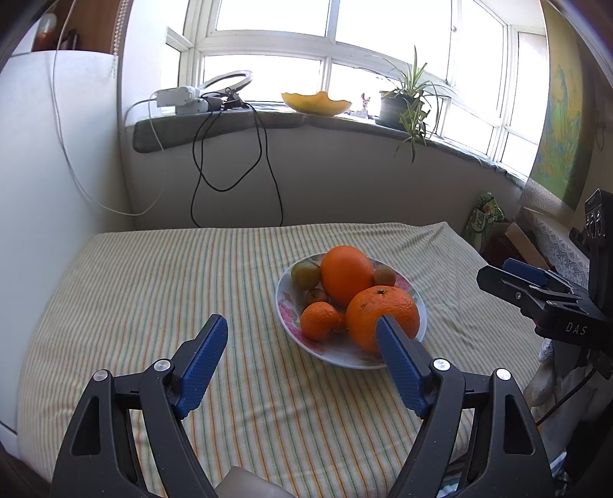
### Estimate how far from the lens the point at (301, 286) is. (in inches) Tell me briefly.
Seen from the camera, the point at (301, 286) lies at a depth of 10.7 inches.

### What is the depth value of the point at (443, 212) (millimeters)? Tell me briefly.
Along the camera's viewing axis, the point at (443, 212) is 738 millimeters out.

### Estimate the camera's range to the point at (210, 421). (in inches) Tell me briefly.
The camera is separated from the point at (210, 421) by 6.3 inches.

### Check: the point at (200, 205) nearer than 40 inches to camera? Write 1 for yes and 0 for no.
1

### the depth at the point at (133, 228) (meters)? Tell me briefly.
Seen from the camera, the point at (133, 228) lies at a depth of 0.539 meters.

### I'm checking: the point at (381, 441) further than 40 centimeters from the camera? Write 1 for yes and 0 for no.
0

